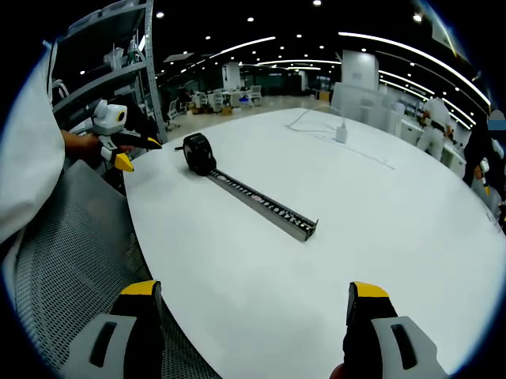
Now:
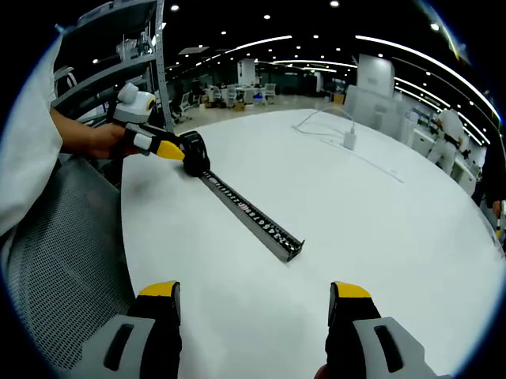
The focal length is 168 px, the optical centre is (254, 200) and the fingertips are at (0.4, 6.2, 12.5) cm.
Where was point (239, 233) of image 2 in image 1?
[255, 222]
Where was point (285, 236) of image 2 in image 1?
[299, 219]
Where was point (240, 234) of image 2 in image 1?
[258, 222]
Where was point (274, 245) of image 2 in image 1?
[291, 228]
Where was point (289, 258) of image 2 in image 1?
[307, 237]
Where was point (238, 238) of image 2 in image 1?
[256, 226]
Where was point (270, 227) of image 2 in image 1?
[285, 213]
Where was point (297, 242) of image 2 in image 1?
[312, 223]
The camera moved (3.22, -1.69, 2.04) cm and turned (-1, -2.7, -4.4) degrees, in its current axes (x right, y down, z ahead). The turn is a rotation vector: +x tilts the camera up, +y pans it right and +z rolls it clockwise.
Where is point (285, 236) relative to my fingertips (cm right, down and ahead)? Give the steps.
Same point in image 1: (299, 219)
Lens distortion: small
Corrected for the turn = (299, 219) rotated by (1, 2.7, 4.4) degrees = (306, 220)
Disparity in x = 306 - 285 = 21 px
Pixels from centre = 306 - 254 = 52 px
Depth = (focal length * move right - pixels from centre * move ahead) / disparity = (168 * 3.22 - 52 * 2.04) / 21 = (540.96 - 106.08) / 21 = 434.88 / 21 = 20.7 cm
Right of the camera: about 3.8 cm
Down from the camera: about 4.6 cm
Offset = (right, down, depth) - fingertips = (3.8, 4.6, 20.7) - (0.4, 6.2, 12.5) = (3.4, -1.6, 8.2) cm
Is that point where the fingertips would close? no
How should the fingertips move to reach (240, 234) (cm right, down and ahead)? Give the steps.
Same point in image 1: (258, 222)
Lens distortion: small
Corrected for the turn = (258, 222) rotated by (1, 2.7, 4.4) degrees = (264, 220)
Disparity in x = 264 - 240 = 24 px
Pixels from centre = 264 - 254 = 10 px
Depth = (focal length * move right - pixels from centre * move ahead) / disparity = (168 * 3.22 - 10 * 2.04) / 24 = (540.96 - 20.4) / 24 = 520.56 / 24 = 21.7 cm
Right of the camera: about -1.9 cm
Down from the camera: about 4.6 cm
Offset = (right, down, depth) - fingertips = (-1.9, 4.6, 21.7) - (0.4, 6.2, 12.5) = (-2.3, -1.6, 9.2) cm
Is that point where the fingertips would close? no
